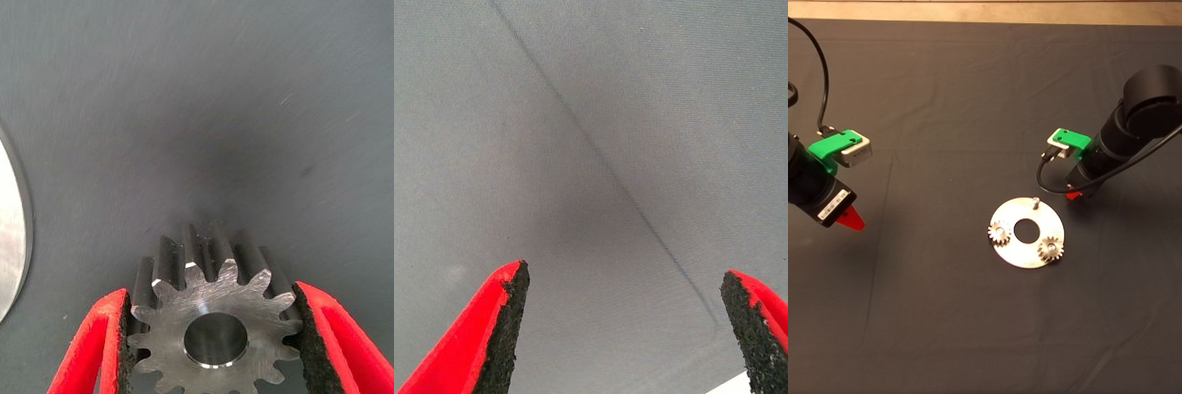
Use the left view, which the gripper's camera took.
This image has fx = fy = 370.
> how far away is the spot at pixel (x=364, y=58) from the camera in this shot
11.7 centimetres
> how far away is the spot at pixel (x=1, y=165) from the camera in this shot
11.2 centimetres
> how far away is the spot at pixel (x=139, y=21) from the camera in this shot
11.0 centimetres
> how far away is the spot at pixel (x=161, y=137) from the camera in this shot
12.0 centimetres
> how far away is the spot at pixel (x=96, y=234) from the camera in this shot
12.8 centimetres
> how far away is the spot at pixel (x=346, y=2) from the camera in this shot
11.2 centimetres
